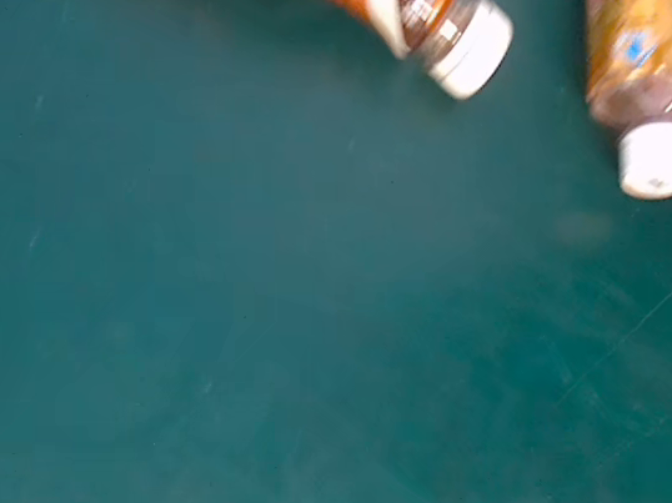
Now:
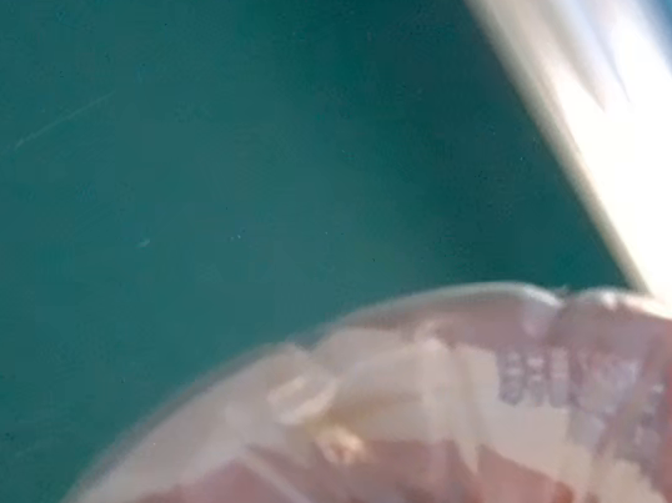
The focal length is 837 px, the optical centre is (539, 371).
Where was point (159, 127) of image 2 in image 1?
out of view
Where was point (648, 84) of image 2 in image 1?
out of view
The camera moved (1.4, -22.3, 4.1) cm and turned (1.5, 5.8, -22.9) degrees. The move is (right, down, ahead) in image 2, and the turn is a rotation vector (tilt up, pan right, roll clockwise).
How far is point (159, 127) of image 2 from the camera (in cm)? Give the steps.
Same point in image 1: out of view, so can't triangulate
Depth: about 24.3 cm
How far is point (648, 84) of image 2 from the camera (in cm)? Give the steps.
Same point in image 1: out of view, so can't triangulate
Depth: about 24.3 cm
